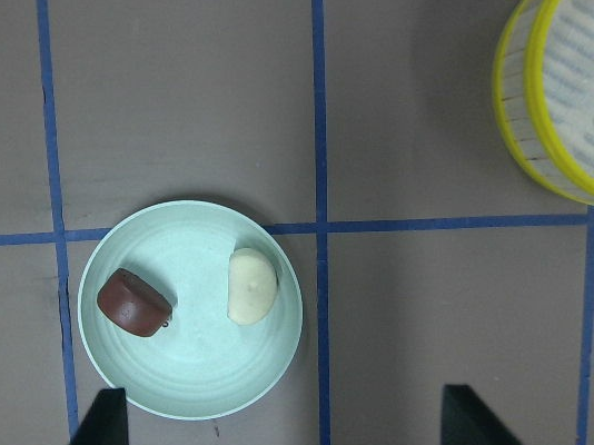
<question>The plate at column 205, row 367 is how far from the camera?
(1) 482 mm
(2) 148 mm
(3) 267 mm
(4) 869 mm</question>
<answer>(1)</answer>
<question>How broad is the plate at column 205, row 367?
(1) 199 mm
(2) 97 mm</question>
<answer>(1)</answer>
